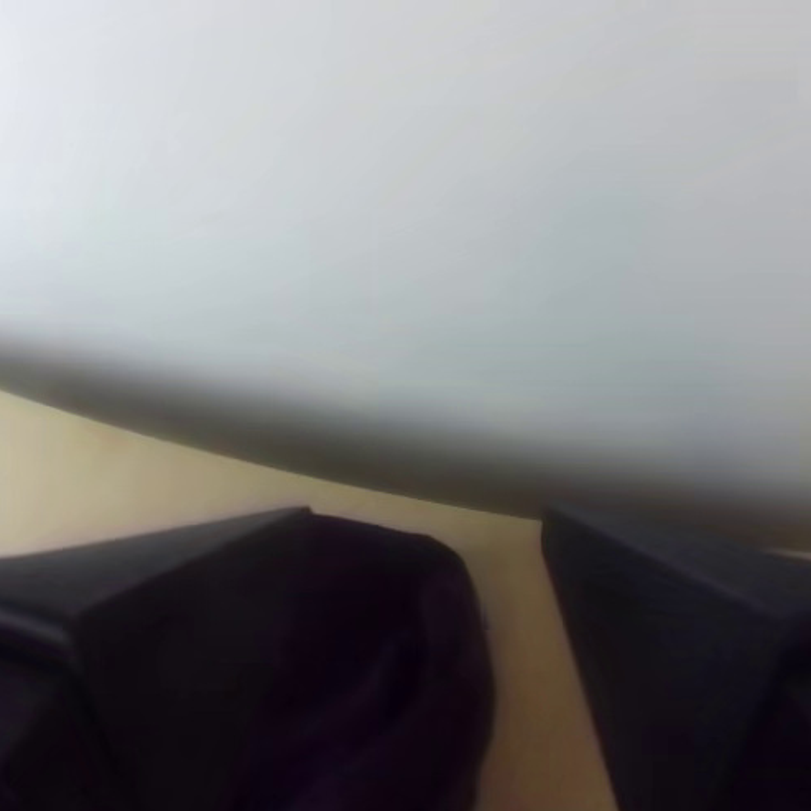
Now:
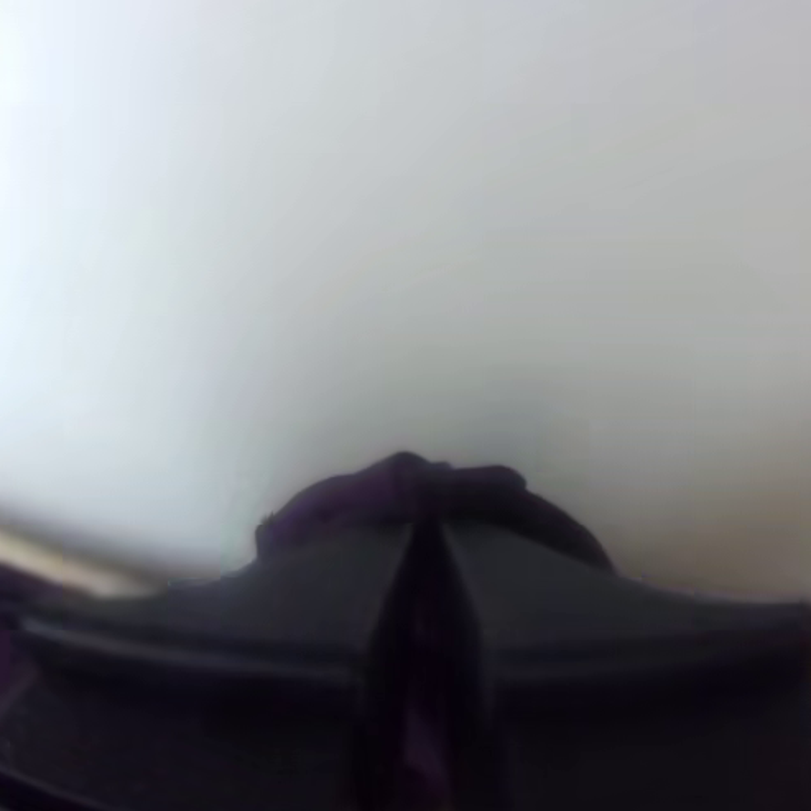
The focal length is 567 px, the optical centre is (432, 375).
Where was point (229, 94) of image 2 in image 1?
out of view
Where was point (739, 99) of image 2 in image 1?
out of view
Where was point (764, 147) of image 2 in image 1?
out of view
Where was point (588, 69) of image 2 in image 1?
out of view
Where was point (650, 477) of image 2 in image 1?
[774, 275]
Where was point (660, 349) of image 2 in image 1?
[806, 71]
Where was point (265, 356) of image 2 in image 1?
[201, 69]
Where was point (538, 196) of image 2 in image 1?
out of view
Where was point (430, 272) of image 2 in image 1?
out of view
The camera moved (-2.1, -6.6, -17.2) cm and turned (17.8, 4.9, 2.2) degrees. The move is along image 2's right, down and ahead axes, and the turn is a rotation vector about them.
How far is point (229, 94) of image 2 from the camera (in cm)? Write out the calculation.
Same point in image 1: out of view, so can't triangulate
Depth ~ 38.7 cm
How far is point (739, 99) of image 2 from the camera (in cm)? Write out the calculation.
Same point in image 1: out of view, so can't triangulate
Depth ~ 34.2 cm
